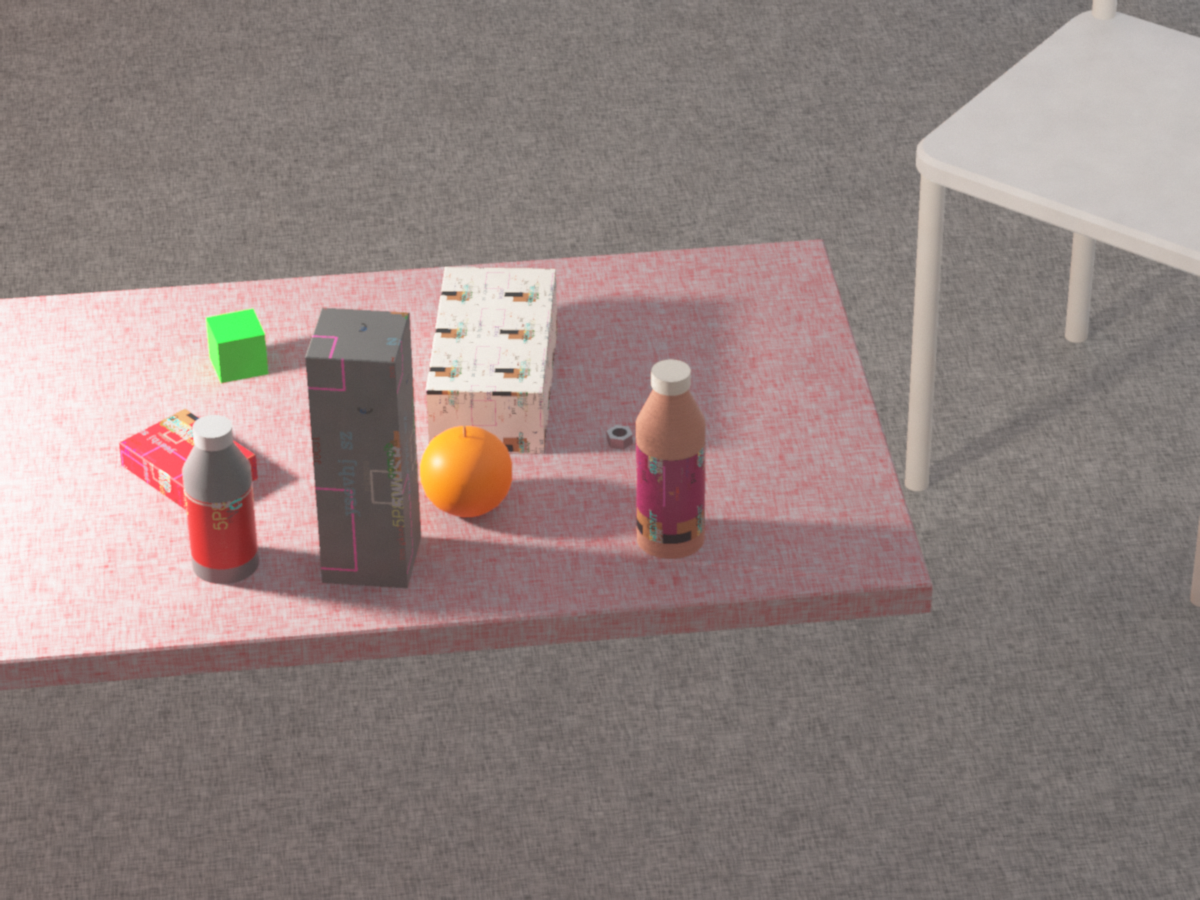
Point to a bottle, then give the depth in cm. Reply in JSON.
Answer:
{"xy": [670, 466], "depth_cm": 267.9}

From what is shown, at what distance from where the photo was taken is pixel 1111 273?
4449 mm

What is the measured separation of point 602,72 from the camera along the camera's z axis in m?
4.880

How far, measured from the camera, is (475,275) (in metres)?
2.951

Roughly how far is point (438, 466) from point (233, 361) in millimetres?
274

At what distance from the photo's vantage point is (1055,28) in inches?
195.60

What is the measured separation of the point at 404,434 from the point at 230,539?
0.167 m

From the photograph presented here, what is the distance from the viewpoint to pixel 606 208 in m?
4.589

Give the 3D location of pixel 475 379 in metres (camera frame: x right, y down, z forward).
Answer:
(-0.102, -0.058, 2.826)

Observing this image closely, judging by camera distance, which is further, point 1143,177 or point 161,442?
point 1143,177

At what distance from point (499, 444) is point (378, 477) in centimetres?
14.9

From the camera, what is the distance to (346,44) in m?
4.953

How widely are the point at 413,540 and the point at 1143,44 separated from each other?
1.598m

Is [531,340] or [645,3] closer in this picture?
[531,340]

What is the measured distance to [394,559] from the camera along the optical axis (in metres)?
2.689

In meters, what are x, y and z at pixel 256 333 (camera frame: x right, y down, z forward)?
(-0.291, -0.099, 2.921)

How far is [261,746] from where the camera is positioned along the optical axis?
3.719m

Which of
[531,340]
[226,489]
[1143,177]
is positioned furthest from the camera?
[1143,177]
